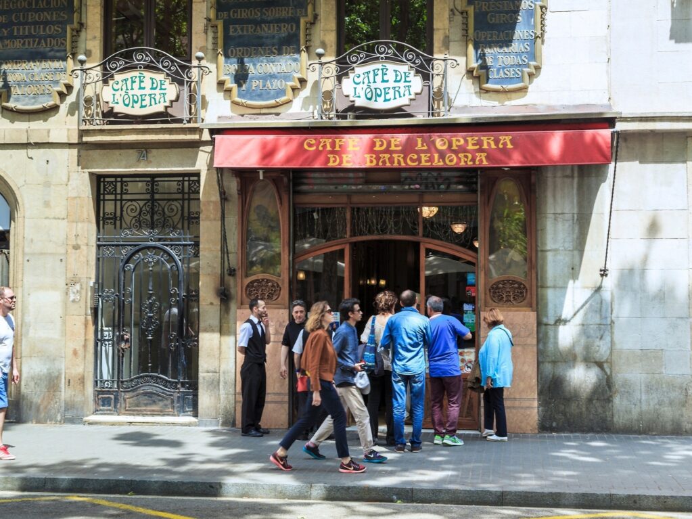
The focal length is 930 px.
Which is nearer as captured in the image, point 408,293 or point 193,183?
point 408,293

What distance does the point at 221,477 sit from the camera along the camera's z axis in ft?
29.1

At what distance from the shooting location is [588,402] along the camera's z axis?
11.7m

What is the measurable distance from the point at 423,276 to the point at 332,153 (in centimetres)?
206

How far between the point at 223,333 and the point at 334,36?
13.8ft

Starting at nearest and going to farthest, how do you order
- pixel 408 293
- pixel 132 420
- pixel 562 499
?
pixel 562 499 → pixel 408 293 → pixel 132 420

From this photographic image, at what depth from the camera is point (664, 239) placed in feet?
38.3

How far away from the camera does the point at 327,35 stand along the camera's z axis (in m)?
12.4

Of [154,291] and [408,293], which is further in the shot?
[154,291]

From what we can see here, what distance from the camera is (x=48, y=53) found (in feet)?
42.6

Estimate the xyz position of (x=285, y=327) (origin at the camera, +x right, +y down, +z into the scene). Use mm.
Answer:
(-772, 867, 11961)

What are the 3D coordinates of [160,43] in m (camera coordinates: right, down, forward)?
(-2.60, -3.02, 13.06)

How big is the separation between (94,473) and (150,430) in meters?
2.93

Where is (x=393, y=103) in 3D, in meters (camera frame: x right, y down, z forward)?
(0.61, -2.01, 12.04)

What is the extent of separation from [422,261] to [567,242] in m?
1.88

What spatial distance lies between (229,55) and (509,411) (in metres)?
5.97

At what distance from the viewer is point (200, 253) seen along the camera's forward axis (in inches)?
494

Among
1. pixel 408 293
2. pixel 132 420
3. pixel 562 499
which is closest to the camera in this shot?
pixel 562 499

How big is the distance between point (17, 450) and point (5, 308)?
1.62 m

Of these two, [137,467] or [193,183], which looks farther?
[193,183]

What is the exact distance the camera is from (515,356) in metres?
11.8

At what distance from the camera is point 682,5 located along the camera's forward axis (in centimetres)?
1180

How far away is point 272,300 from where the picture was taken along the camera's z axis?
486 inches
